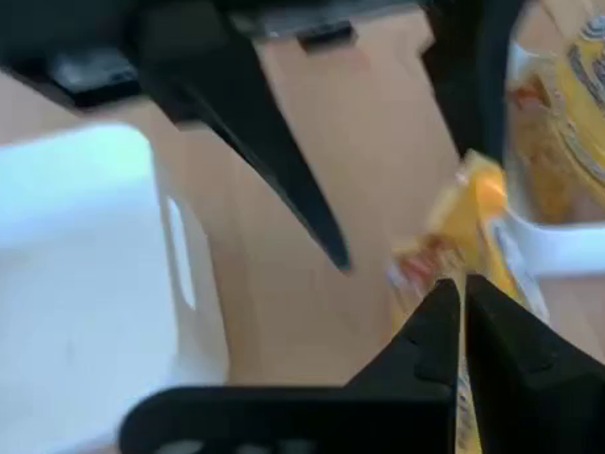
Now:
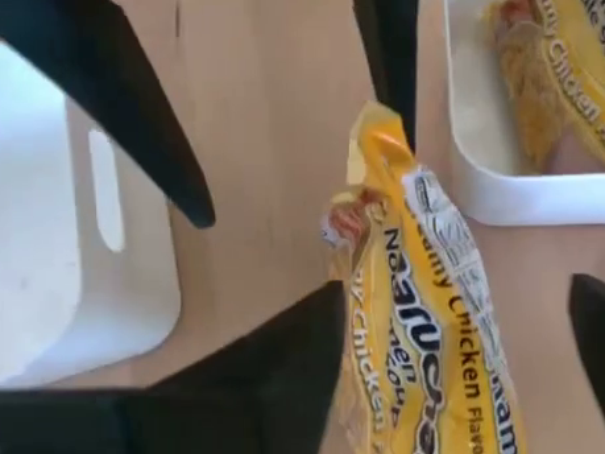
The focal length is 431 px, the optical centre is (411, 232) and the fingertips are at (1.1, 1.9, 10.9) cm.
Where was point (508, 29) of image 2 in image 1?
[518, 111]
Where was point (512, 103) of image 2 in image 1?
[526, 171]
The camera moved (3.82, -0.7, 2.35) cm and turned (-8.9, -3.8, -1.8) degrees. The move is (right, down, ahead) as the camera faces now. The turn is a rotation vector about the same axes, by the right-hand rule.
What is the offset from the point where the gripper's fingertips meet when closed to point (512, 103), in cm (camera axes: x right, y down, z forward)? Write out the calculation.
Same point in image 1: (526, 171)
Lens distortion: small
Corrected for the turn = (526, 171) rotated by (8.9, 3.8, 1.8) degrees = (565, 103)
Parallax in x = 565 - 512 = 53 px
Pixels from centre = 565 - 411 = 154 px
Depth = (focal length * move right - pixels from centre * move ahead) / parallax = (431 * 3.82 - 154 * 2.35) / 53 = (1646.42 - 361.9) / 53 = 1284.52 / 53 = 24.2 cm
Right of the camera = (x - centre x) * depth / focal length = (512 - 411) * 24.2 / 431 = 5.7 cm
Down from the camera = (y - centre y) * depth / focal length = (103 - 232) * 24.2 / 431 = -7.2 cm
From the fingertips = (right, down, depth) - fingertips = (5.7, -7.2, 24.2) - (1.1, 1.9, 10.9) = (4.6, -9.1, 13.3) cm
Would closing now pinch that exact spot? no
